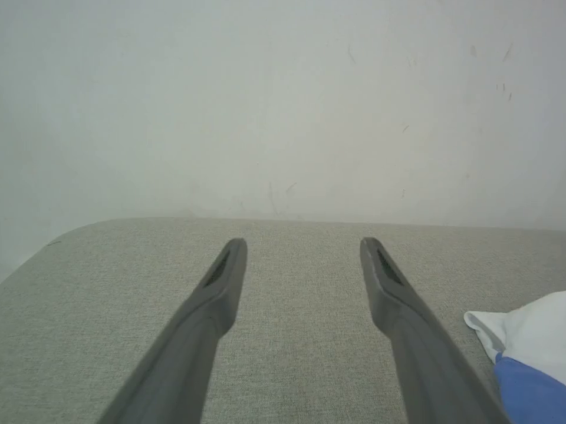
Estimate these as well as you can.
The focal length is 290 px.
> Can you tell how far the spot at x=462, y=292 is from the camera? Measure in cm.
26.8 centimetres
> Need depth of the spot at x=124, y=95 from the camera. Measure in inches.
18.2 inches
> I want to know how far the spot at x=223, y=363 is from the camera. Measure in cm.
21.8 centimetres
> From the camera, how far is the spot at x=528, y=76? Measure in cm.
43.2 centimetres
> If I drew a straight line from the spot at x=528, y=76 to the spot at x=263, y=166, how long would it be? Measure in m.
0.481 metres
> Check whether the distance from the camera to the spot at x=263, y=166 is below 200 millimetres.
no
